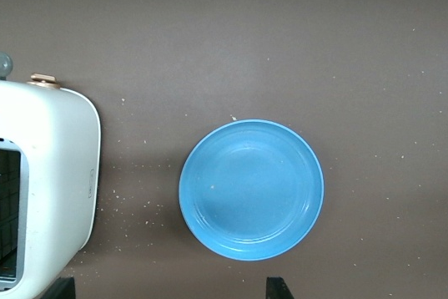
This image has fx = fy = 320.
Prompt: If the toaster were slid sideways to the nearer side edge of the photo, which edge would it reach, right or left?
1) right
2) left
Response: 2) left

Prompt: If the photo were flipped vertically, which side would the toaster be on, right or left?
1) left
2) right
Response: 1) left

